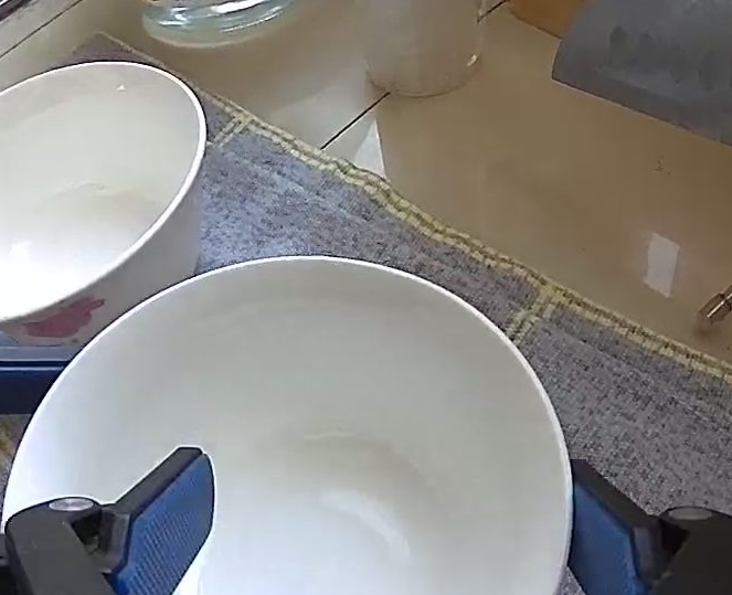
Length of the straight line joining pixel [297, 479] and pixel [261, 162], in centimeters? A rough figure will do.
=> 16 centimeters
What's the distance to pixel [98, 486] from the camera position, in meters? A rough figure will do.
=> 0.15 meters
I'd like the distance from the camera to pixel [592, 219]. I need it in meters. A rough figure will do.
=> 0.26 meters
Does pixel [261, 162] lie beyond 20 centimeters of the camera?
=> Yes
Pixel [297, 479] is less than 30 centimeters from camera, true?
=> Yes
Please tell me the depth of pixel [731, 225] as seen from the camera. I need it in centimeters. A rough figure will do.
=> 25 centimeters
